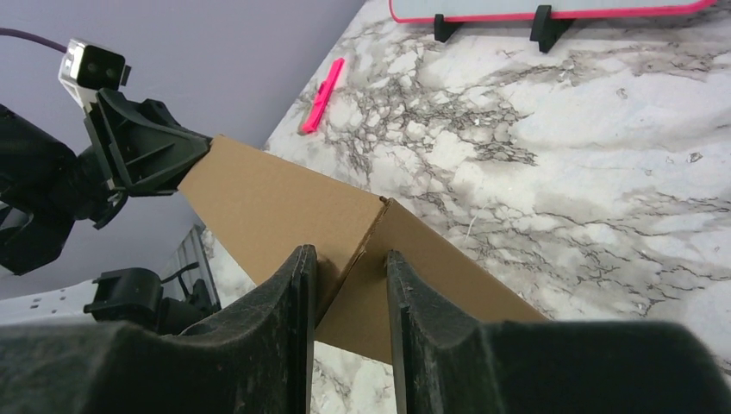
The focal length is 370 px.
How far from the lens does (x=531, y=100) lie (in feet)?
1.095

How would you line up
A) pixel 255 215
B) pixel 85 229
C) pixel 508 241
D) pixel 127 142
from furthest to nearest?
pixel 85 229, pixel 127 142, pixel 508 241, pixel 255 215

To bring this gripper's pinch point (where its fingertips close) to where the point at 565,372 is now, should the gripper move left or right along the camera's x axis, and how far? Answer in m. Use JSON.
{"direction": "right", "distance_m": 0.021}

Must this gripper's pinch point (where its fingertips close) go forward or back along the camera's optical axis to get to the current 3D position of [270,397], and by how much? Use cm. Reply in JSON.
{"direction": "back", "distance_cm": 8.3}

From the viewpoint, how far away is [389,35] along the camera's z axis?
566 mm

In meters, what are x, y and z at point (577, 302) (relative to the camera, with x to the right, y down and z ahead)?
(0.135, 0.060, 0.240)

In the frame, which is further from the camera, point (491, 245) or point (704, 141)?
point (491, 245)

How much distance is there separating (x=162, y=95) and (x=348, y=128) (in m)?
0.390

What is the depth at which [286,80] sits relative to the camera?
2.550 feet

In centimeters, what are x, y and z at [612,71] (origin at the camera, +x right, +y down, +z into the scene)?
(19.2, -10.9, 29.1)

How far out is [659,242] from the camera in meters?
0.223

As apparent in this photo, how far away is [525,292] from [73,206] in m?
0.422

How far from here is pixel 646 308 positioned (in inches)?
8.43

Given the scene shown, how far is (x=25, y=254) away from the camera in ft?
1.246

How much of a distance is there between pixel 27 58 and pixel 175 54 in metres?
0.209

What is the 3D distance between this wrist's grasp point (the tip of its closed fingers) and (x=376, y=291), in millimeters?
16

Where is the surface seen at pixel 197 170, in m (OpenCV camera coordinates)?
(-0.139, -0.032, 0.304)

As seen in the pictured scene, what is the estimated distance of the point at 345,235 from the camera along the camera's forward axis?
143 millimetres

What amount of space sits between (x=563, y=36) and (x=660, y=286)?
0.784ft

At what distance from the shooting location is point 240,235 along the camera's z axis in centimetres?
19.9

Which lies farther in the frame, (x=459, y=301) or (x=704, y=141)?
(x=704, y=141)

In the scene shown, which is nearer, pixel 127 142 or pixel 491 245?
pixel 491 245

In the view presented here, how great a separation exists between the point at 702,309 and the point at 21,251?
56.0 cm

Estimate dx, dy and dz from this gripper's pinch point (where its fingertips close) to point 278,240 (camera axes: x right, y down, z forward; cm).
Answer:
(-3.5, -0.5, 2.2)

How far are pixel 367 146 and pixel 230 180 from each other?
10.28 inches

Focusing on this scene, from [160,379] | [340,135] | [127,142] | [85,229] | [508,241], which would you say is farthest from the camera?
[85,229]

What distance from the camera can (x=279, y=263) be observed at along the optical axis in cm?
16.3
